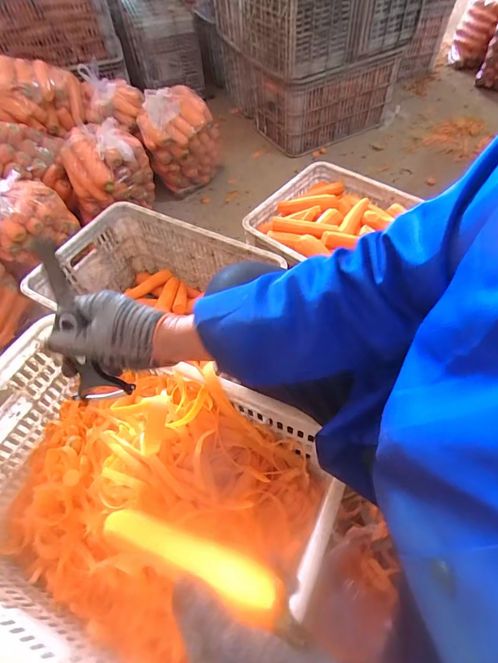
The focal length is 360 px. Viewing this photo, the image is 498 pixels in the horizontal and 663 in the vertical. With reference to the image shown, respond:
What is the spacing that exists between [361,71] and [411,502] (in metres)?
1.600

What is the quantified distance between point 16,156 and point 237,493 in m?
1.233

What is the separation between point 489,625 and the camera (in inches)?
8.01

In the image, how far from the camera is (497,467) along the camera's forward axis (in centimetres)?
19.9

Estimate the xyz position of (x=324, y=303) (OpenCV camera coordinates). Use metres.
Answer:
(0.072, -0.027, 0.341)

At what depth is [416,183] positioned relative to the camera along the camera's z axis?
1.403m

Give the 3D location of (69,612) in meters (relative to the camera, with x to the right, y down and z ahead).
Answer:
(-0.290, 0.455, 0.585)

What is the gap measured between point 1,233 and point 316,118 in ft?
4.010

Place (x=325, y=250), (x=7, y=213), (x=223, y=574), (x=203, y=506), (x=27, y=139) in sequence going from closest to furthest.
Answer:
(x=223, y=574)
(x=203, y=506)
(x=325, y=250)
(x=7, y=213)
(x=27, y=139)

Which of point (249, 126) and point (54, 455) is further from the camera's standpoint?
point (249, 126)

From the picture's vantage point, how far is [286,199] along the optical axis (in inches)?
36.36

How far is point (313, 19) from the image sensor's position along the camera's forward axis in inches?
47.93

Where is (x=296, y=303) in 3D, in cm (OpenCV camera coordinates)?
(4.6, -2.7, 34.7)

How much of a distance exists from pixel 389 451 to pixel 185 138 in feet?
4.138

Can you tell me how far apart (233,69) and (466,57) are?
1.160 meters

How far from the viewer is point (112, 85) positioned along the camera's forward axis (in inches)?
53.97

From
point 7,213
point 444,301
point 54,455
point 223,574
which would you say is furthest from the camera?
point 7,213

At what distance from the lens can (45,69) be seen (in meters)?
1.287

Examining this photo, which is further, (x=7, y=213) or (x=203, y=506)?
(x=7, y=213)

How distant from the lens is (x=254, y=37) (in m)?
1.592

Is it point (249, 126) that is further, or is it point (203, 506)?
point (249, 126)

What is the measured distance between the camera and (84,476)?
64.4 centimetres

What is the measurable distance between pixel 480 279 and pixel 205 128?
1271 millimetres
